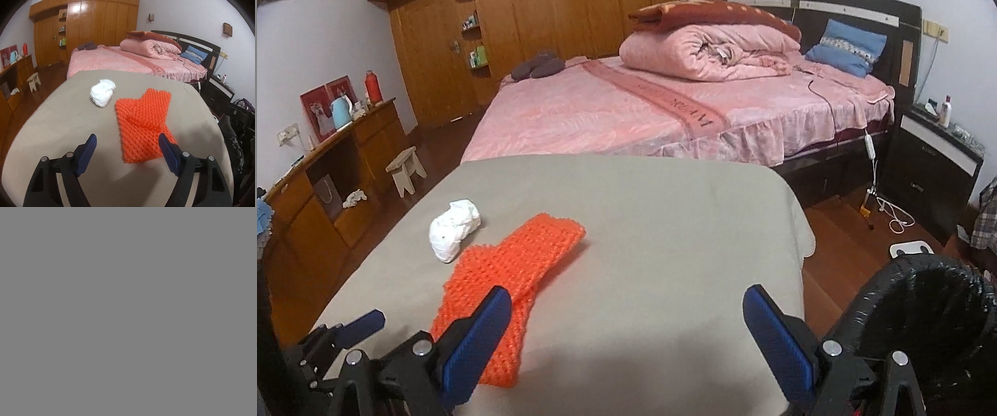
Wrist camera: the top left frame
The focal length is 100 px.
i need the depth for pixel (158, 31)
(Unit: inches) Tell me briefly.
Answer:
The photo places pixel (158, 31) at a depth of 72.6 inches.
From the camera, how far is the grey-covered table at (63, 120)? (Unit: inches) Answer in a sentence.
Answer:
Seen from the camera, the grey-covered table at (63, 120) lies at a depth of 7.1 inches.
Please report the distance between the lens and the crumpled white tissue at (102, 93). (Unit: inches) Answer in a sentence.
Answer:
Relative to the camera, the crumpled white tissue at (102, 93) sits at a depth of 8.5 inches.
